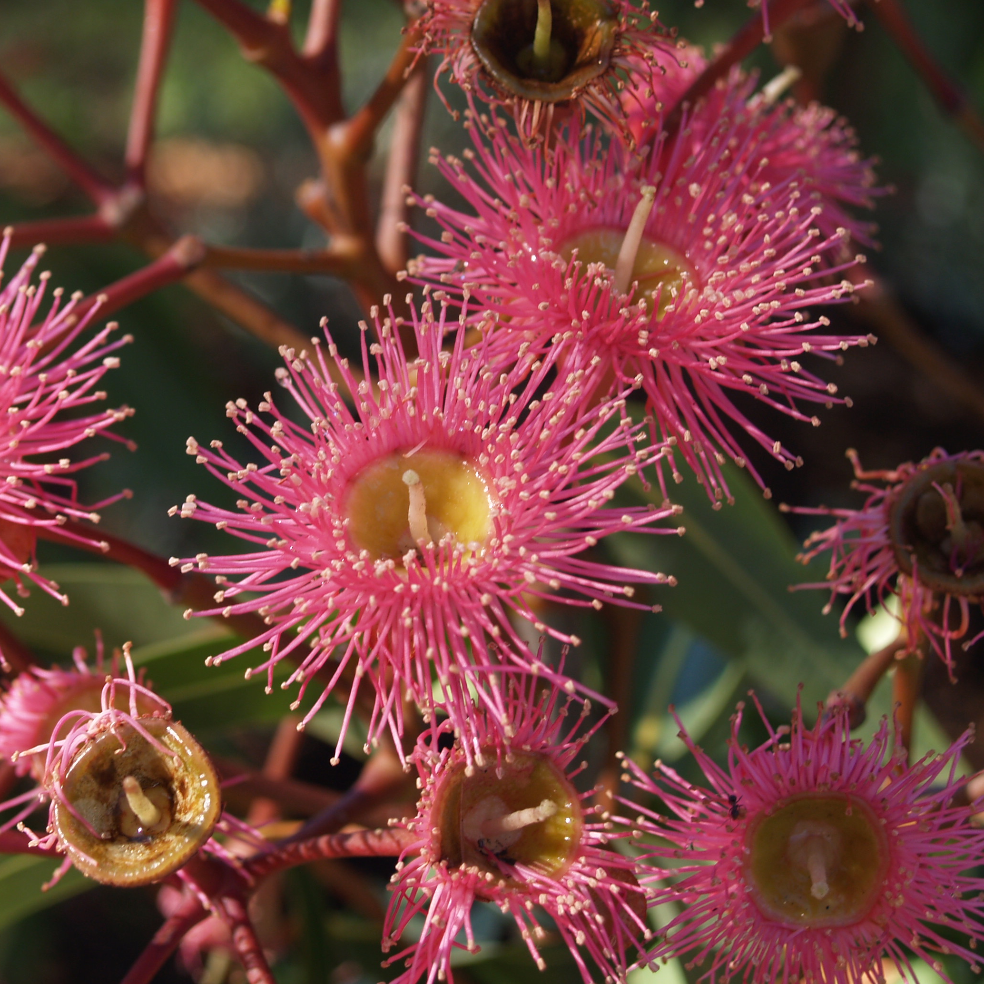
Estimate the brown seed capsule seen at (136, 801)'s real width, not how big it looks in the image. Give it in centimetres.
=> 1.2 centimetres wide.
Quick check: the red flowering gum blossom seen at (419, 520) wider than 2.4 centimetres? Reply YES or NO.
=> YES
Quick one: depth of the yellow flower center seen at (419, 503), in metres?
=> About 0.135 metres.
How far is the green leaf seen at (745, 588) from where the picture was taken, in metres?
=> I'd estimate 0.180 metres.
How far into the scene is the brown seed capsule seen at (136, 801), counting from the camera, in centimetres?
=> About 12.8 centimetres.
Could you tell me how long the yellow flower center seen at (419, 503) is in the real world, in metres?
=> Somewhere around 0.011 metres.
